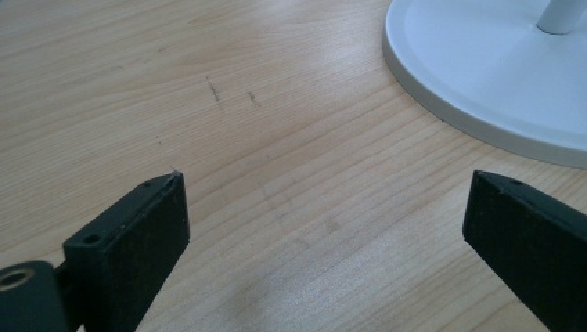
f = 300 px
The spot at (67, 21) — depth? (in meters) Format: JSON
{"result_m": 0.279}
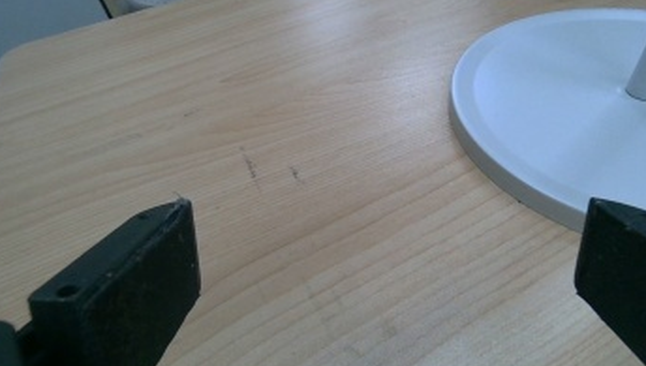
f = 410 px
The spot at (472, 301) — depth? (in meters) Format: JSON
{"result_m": 0.162}
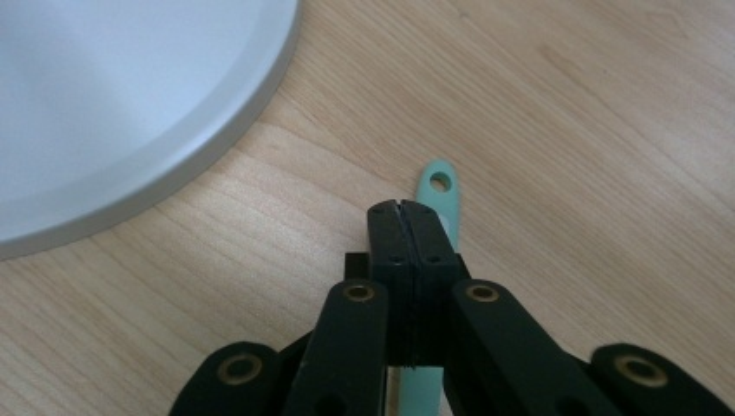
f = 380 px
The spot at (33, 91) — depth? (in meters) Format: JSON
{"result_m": 0.114}
